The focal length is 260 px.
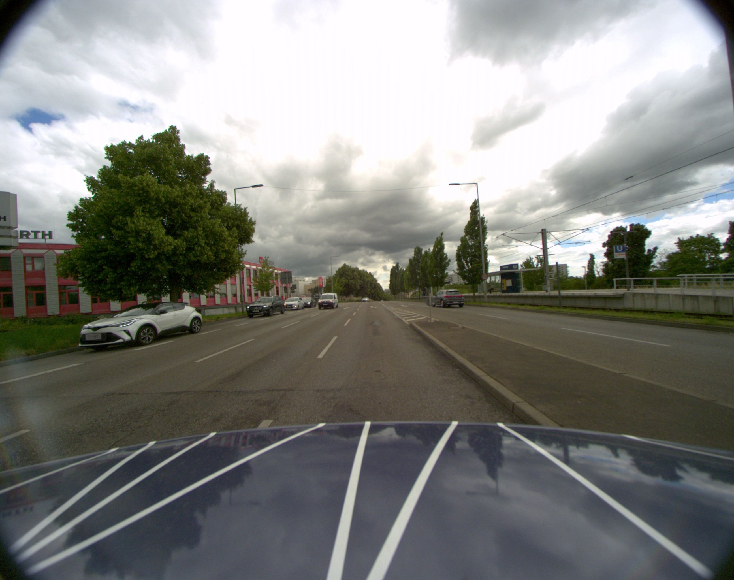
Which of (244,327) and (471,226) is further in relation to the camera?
(471,226)

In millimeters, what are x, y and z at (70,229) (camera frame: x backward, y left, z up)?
(-14594, 16855, 3577)

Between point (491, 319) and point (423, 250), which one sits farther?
point (423, 250)

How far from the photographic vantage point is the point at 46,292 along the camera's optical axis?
2501 centimetres

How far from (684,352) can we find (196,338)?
1510 cm

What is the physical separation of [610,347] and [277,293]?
177ft

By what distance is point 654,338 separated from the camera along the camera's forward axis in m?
7.61

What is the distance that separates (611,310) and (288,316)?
22.0 m

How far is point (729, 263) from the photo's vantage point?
28963 millimetres

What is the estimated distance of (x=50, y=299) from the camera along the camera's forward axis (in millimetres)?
25017

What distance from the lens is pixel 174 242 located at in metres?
13.8

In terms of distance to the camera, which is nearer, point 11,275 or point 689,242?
point 11,275

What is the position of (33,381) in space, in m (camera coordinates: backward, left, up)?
(-5.63, 7.31, -1.94)

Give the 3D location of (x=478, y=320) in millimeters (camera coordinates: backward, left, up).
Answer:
(-13162, -5601, -1415)

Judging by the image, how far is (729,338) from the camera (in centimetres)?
731

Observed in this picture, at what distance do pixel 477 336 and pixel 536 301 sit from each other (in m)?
21.1

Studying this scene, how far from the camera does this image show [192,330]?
37.9ft

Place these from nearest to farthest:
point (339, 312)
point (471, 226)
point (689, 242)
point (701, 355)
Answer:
point (701, 355) < point (339, 312) < point (471, 226) < point (689, 242)

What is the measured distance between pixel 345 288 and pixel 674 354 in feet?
229

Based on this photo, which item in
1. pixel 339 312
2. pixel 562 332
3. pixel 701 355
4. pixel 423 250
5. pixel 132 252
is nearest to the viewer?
pixel 701 355

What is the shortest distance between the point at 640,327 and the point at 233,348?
565 inches

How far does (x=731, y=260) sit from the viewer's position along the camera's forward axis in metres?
26.7

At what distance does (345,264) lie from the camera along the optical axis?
3039 inches
